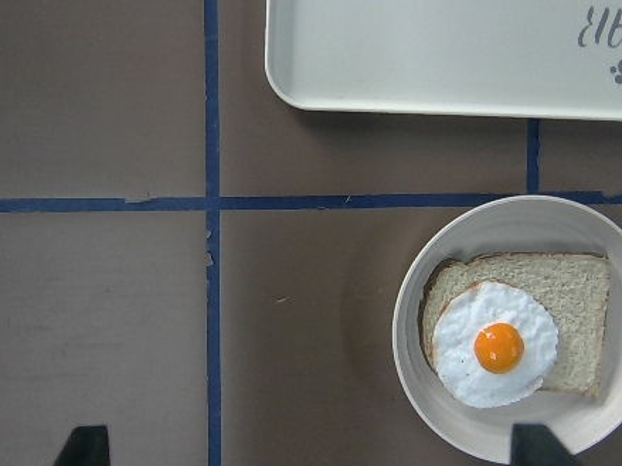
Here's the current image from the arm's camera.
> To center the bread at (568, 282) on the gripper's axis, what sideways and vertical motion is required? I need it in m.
It's 0.218 metres right and 0.035 metres down.
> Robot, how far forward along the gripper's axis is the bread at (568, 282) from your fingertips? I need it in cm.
Roughly 32.4 centimetres ahead of the tips.
